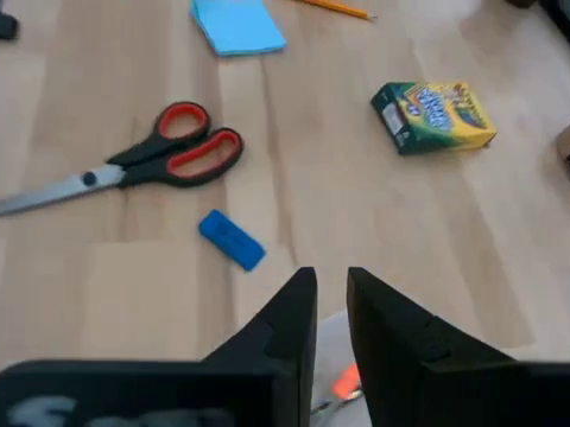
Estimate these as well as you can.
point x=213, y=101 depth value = 34.1 centimeters
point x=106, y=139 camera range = 29.4 centimeters
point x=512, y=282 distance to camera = 32.1 centimeters
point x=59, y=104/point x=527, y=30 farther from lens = point x=527, y=30
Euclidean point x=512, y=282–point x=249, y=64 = 31.0 centimeters
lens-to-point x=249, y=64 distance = 37.6 centimeters
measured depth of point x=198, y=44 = 37.3 centimeters
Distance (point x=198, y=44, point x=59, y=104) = 14.1 centimeters
